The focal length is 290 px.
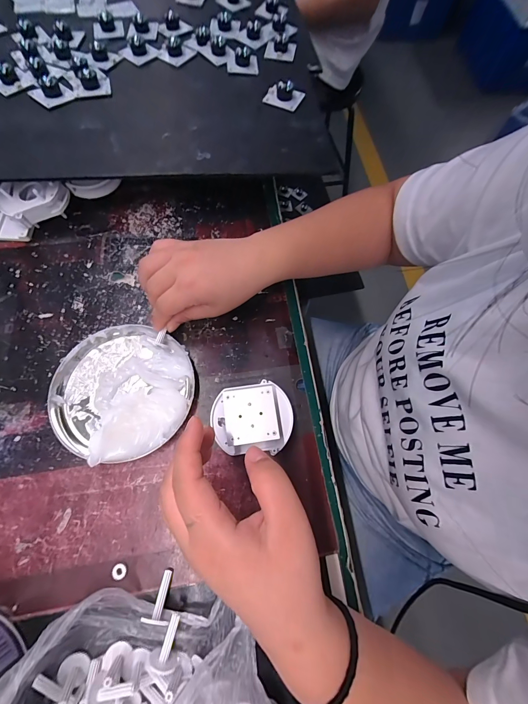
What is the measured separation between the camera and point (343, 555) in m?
0.249

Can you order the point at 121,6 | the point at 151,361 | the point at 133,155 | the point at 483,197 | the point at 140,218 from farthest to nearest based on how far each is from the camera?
the point at 121,6 → the point at 140,218 → the point at 133,155 → the point at 151,361 → the point at 483,197

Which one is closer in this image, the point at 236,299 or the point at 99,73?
the point at 236,299

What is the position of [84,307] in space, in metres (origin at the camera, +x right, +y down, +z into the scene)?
(-0.193, -0.048, 0.317)

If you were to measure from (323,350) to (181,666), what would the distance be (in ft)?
1.346

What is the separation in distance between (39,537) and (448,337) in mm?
370

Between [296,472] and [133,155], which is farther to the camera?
[133,155]

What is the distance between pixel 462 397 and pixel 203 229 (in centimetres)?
32.1

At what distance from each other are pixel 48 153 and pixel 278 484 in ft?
1.337

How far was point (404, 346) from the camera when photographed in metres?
0.274

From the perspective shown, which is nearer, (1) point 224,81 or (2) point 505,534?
(2) point 505,534

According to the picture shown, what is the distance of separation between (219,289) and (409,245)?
0.657 ft

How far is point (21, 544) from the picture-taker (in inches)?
9.35

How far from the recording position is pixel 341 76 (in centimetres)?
90.2

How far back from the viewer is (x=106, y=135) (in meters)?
0.339

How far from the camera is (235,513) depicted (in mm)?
252

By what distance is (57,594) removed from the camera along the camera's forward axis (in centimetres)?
22.7

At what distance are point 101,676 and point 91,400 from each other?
202 mm

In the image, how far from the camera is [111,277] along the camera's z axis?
330mm

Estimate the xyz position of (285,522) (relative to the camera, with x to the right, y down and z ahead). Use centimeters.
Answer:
(1.1, 9.2, 15.9)

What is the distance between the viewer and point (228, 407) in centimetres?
24.4

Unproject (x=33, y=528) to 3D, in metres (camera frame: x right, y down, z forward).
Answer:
(-0.190, 0.145, 0.243)

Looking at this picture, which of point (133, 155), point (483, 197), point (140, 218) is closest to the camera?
point (483, 197)
